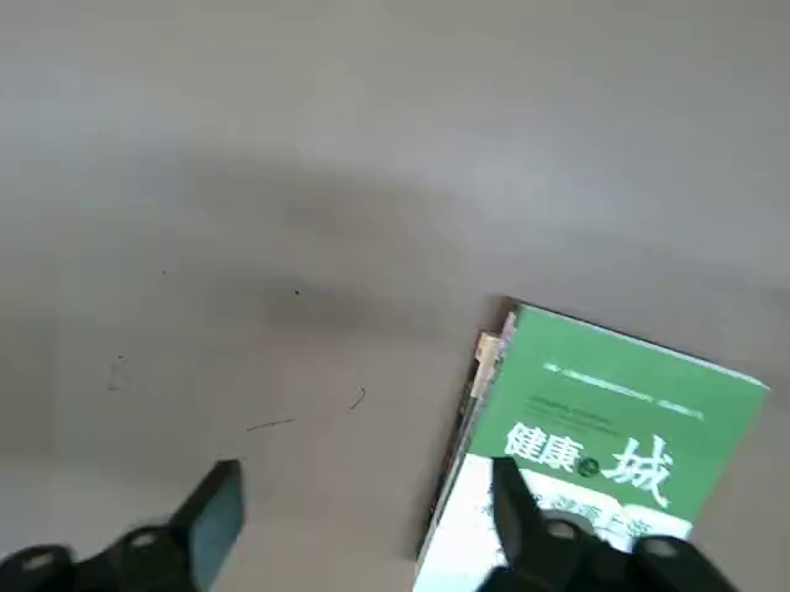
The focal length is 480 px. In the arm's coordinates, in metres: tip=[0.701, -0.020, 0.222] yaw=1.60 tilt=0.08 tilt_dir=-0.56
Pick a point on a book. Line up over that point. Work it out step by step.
Book: at (621, 428)
Spot straight below the gripper: (398, 320)
Gap right in the image ≈ 0.156 m
Gap up in the image ≈ -0.068 m
Image right, in the arm's axes = (cos(yaw), sin(yaw)) = (cos(1.60), sin(1.60)) = (-0.029, 1.000)
Image up, in the arm's axes = (-sin(yaw), cos(yaw)) = (-1.000, -0.029)
Move = gap right × image right + gap up × image up = 0.156 × (-0.029, 1.000) + (-0.068) × (-1.000, -0.029) = (0.063, 0.158) m
Target = tip + move = (0.701, -0.020) + (0.063, 0.158) = (0.764, 0.138) m
Length of the move = √(0.063² + 0.158²) = 0.170 m
Lined up to begin with (within 0.02 m)? 0.170 ≥ 0.02, so no
